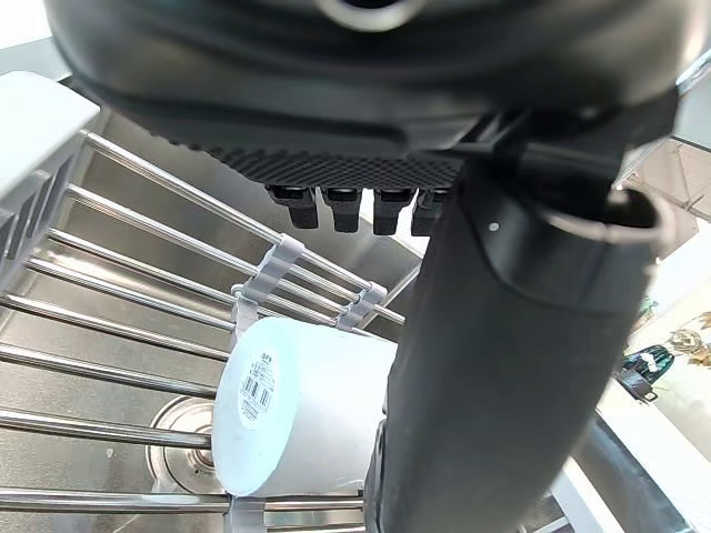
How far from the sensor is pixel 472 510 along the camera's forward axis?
6.1cm

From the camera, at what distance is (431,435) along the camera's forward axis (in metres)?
0.057

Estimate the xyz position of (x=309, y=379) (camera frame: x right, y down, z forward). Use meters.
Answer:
(-0.024, 0.037, 0.128)

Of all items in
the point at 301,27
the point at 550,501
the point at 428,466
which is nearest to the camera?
the point at 301,27

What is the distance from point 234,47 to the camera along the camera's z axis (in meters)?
0.038

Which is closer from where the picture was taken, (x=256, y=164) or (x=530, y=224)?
(x=530, y=224)

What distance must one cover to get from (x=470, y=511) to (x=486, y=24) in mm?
75

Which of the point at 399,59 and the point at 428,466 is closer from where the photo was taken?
the point at 399,59

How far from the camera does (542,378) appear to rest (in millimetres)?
47

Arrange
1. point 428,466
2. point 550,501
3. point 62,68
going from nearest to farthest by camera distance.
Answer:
point 428,466
point 62,68
point 550,501

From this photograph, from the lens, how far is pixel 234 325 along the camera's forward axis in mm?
239

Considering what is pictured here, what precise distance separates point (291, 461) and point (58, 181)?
0.171 m

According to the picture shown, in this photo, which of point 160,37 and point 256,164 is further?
point 256,164

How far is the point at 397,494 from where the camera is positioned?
67mm

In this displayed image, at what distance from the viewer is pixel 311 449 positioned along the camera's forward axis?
12.6 centimetres

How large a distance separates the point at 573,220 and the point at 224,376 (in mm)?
166

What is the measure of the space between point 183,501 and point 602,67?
18.2cm

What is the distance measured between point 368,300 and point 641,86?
0.232 m

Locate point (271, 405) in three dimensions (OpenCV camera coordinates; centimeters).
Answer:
(-4.0, 4.8, 13.2)

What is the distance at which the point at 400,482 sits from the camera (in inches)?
2.57

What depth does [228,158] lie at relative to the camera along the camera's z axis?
70mm

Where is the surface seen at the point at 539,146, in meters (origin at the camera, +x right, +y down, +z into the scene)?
(0.023, -0.019, 0.046)

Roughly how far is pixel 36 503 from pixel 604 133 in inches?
7.06
